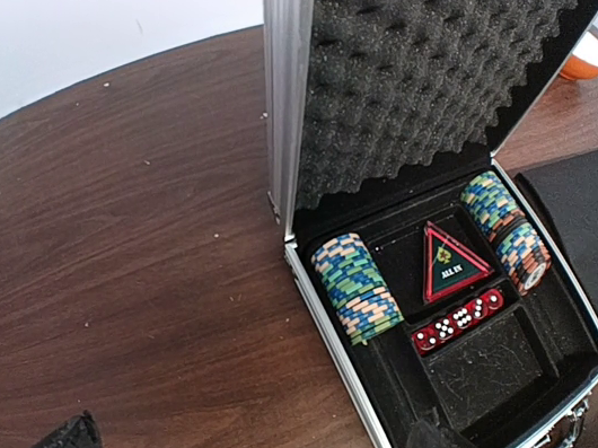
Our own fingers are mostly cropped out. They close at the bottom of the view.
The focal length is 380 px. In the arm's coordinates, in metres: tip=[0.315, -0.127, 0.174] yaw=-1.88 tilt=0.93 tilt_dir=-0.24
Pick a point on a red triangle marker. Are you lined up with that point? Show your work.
Red triangle marker: at (453, 262)
Where the gripper would land if lowered vertically: (277, 438)
Offset right in the image ~ 0.141 m
Offset up in the image ~ 0.120 m
Image right, in the arm's axes = (cos(yaw), sin(yaw)) = (cos(-1.88), sin(-1.88)) = (-0.304, -0.953)
Image up, in the arm's axes = (-sin(yaw), cos(yaw)) = (0.953, -0.304)
Move = offset right * image right + offset up * image up = 0.141 * (-0.304, -0.953) + 0.120 * (0.953, -0.304) = (0.071, -0.171) m
Target = tip + move = (0.315, -0.127) + (0.071, -0.171) = (0.386, -0.298) m
Distance to move = sqrt(0.071**2 + (-0.171)**2) = 0.185 m
Lined up (within 0.02 m)? 0.185 >= 0.02, so no
